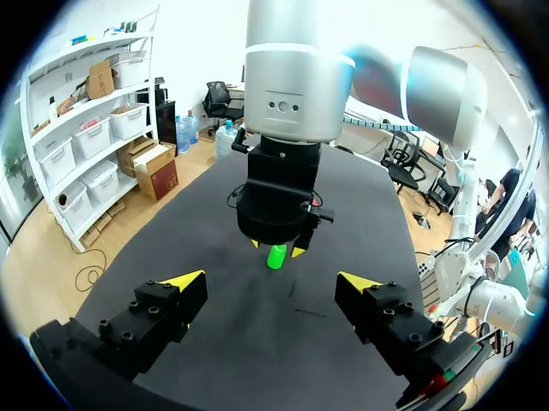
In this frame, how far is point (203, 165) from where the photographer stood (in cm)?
196.1

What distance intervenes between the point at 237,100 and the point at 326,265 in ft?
10.231

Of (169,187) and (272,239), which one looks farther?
(169,187)

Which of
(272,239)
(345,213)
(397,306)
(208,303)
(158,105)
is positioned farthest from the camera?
(158,105)

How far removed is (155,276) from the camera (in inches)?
10.03

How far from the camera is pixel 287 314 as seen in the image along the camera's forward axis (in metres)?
0.261

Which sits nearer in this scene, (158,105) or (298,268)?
(298,268)

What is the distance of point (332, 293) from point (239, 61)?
11.792ft

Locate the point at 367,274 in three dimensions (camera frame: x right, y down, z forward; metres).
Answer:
(0.191, 0.142, 0.342)

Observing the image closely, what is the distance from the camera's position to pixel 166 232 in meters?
0.333

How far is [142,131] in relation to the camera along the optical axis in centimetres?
112.9

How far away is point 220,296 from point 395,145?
9.213 feet

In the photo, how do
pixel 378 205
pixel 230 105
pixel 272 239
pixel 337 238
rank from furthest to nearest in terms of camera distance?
1. pixel 230 105
2. pixel 378 205
3. pixel 337 238
4. pixel 272 239

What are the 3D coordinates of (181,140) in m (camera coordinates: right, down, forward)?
(-1.336, -0.930, 2.079)

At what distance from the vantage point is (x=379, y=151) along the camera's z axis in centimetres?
253.5

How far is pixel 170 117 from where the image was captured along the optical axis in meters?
1.690

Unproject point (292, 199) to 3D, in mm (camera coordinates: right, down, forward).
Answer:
(12, -9, 169)

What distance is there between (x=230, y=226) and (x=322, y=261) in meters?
0.209

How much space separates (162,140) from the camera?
174.0cm

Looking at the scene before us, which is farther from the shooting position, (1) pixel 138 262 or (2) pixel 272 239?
(1) pixel 138 262

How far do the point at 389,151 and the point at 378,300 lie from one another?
96.62 inches

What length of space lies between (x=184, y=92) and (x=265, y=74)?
2.831m

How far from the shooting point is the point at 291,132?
12.3 centimetres
